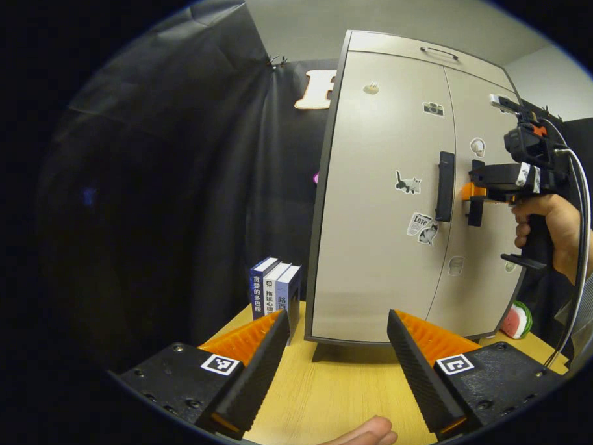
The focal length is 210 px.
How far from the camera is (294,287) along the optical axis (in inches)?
21.54

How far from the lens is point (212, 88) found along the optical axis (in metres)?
0.465

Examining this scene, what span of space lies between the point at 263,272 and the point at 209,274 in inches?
11.21

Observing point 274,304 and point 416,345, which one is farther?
point 274,304

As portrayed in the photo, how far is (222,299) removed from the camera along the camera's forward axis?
0.728 meters

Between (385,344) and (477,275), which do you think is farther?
(385,344)

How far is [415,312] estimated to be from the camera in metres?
0.337

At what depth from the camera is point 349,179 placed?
1.152ft

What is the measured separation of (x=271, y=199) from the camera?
85.4 centimetres

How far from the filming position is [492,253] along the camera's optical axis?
271 millimetres

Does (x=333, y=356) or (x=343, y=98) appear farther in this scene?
(x=333, y=356)

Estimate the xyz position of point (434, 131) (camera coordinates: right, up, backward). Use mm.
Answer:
(254, 205, -299)

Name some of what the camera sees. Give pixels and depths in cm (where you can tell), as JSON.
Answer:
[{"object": "shoe cabinet", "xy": [404, 200], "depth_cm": 32.8}, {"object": "wooden table", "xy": [339, 401]}]

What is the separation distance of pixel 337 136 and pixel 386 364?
644mm

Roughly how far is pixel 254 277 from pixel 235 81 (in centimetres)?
73.5

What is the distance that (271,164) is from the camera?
0.844 m

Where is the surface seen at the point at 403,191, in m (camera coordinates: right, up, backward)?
(0.186, 0.063, -0.328)

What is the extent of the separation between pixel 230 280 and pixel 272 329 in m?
0.734
